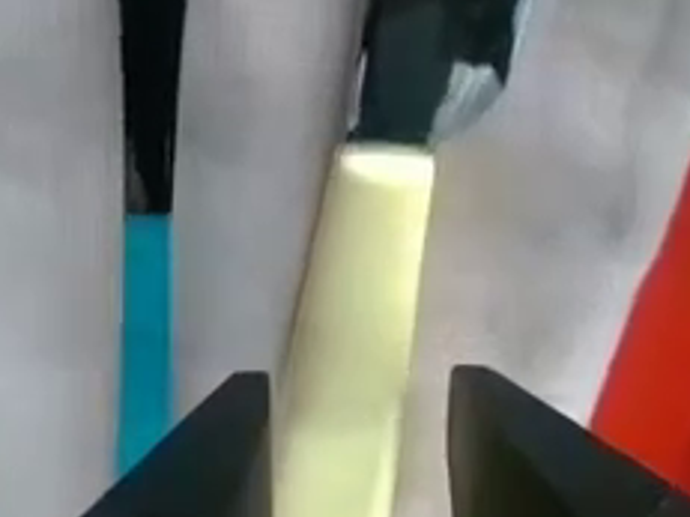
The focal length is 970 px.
(1) What depth would a depth sensor at the camera report for the yellow-handled knife @ column 368, row 270? Roughly is fine.
Solution: Approx. 104 millimetres
(2) what depth is the spot at pixel column 240, row 168 at
Roughly is fine.
Solution: Approx. 106 millimetres
(3) 210 millimetres: is the spot at pixel column 270, row 70 farther than that from the camera? True or false?
Solution: False
(4) what's the gap in depth from the spot at pixel column 586, row 488 to the spot at pixel column 655, row 94
Roughly is fine.
Solution: Approx. 29 millimetres
(5) Looking at this photo, what's the depth of the spot at pixel column 512, row 488? Roughly is fine.
Solution: Approx. 82 millimetres
(6) Tell me the distance from the camera to the spot at pixel column 225, row 413. Roughly is fine.
Solution: Approx. 91 millimetres
